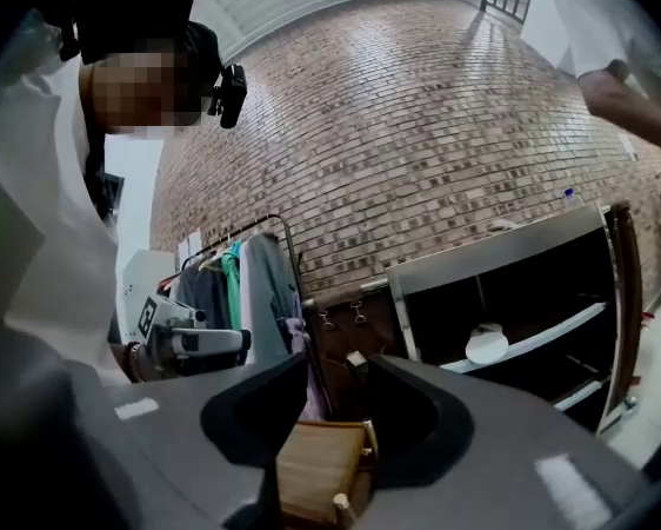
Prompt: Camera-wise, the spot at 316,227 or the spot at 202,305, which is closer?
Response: spot at 202,305

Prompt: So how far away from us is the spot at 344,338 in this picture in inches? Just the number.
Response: 19.1

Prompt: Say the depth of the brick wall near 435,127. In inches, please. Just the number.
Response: 33.7

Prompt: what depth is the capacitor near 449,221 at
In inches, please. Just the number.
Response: Not in the image

